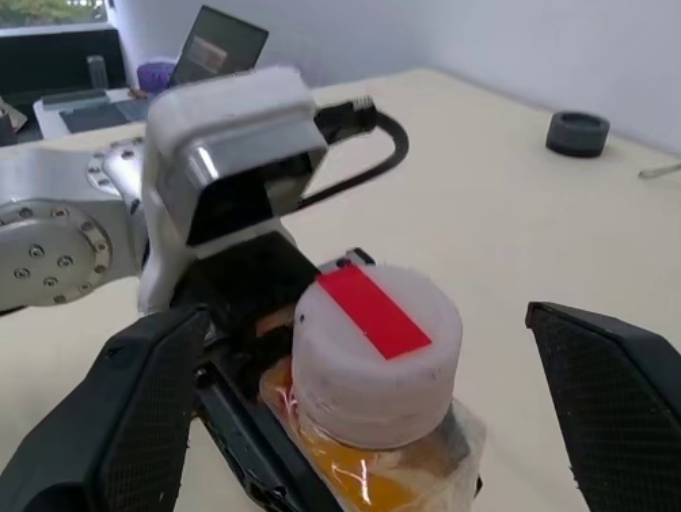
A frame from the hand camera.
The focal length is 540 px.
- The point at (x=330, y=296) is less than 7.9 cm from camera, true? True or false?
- false
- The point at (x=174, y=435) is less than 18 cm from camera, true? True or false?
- true
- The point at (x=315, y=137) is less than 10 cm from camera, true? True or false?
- false
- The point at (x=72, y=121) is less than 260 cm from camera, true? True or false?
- true
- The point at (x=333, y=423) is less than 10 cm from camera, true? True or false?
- false
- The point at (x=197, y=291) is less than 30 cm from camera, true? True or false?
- true
